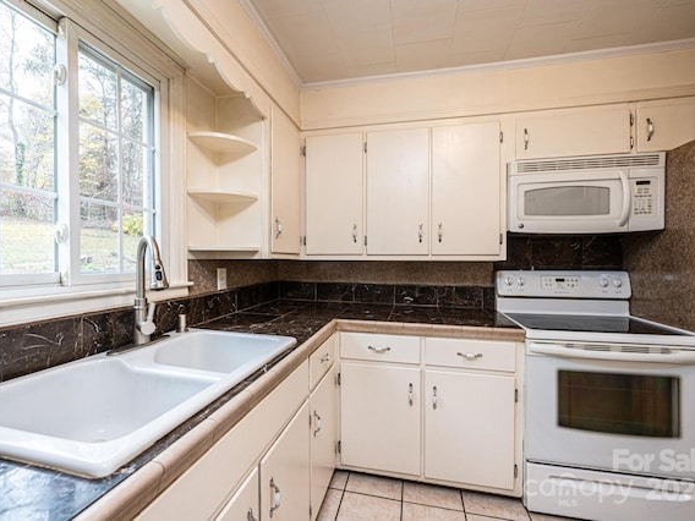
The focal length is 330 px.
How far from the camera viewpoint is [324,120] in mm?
2113

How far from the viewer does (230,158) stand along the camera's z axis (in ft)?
5.65

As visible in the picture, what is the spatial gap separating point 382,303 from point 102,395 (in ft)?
5.34

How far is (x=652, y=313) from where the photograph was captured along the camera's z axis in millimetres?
1704

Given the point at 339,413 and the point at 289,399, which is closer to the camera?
the point at 289,399

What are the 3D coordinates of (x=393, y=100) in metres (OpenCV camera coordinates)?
(0.29, -0.99, 2.04)

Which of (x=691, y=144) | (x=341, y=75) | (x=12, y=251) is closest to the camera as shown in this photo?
(x=12, y=251)

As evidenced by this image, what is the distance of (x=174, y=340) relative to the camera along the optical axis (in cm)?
131

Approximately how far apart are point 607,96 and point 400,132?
111cm

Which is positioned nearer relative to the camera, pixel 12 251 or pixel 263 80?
pixel 12 251

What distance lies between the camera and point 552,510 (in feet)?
4.97

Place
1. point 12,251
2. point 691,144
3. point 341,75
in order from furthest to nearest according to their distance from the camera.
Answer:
point 341,75 → point 691,144 → point 12,251

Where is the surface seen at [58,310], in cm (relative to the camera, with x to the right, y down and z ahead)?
(-89, 15, 101)

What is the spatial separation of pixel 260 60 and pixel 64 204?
3.49 feet

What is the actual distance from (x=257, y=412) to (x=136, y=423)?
0.41 m

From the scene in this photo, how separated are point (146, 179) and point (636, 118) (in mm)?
2464

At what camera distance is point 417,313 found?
1.96 meters

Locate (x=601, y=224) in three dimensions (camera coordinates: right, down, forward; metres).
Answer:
(1.33, -0.19, 1.73)

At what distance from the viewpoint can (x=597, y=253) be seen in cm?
202

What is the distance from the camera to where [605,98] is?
1.79 m

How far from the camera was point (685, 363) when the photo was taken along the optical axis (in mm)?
1382

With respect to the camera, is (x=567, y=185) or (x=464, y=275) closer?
(x=567, y=185)

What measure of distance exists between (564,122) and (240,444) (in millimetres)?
2160
